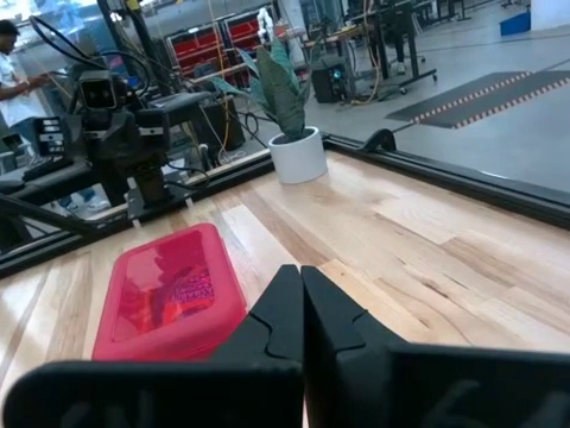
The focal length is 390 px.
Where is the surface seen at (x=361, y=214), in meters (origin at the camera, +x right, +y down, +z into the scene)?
(0.101, 0.001, 0.529)

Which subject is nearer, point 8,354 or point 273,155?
point 8,354

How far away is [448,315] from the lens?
0.338 m

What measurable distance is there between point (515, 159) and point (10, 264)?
2.726 metres

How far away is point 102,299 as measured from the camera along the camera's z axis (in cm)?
49.3

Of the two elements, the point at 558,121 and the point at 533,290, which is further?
the point at 558,121

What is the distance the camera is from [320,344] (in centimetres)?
7.5

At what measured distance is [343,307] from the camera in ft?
0.259

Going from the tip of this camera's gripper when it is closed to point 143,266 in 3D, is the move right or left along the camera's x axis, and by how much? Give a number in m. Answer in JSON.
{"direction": "left", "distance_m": 0.166}

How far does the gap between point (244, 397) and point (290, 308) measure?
0.043 m

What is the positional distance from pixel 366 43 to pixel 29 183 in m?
4.340

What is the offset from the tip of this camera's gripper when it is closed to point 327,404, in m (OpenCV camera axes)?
(0.007, 0.017, -0.036)

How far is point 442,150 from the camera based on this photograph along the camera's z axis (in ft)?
9.570

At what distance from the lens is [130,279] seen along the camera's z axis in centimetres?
41.0

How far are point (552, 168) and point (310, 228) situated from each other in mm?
2355

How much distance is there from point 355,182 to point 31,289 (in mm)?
541

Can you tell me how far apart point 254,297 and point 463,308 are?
201 millimetres

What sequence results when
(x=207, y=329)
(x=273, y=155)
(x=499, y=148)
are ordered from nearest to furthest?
(x=207, y=329) < (x=273, y=155) < (x=499, y=148)

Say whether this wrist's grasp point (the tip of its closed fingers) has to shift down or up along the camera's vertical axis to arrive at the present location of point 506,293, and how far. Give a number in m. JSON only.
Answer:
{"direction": "down", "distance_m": 0.049}

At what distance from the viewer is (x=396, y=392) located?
4.6 cm

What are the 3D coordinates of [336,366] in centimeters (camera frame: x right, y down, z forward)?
(0.9, 2.6, 6.6)

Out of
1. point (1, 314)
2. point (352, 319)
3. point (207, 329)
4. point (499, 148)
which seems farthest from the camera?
point (499, 148)

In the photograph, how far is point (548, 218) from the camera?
0.415 metres

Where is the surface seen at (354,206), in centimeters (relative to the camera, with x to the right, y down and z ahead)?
(9.6, -1.1, 55.5)

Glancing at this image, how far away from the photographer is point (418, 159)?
24.03 inches

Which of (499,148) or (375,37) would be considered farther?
(375,37)

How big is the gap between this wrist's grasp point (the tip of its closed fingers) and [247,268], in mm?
375
